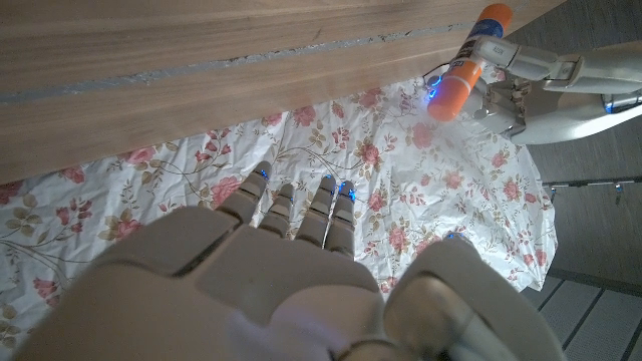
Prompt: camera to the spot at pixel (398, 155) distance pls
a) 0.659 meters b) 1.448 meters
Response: a)

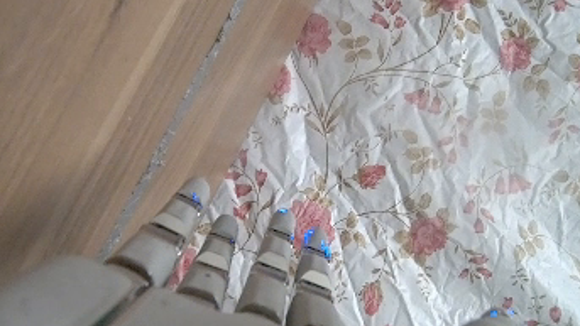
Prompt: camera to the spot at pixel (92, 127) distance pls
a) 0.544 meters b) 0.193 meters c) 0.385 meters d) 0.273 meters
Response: b)

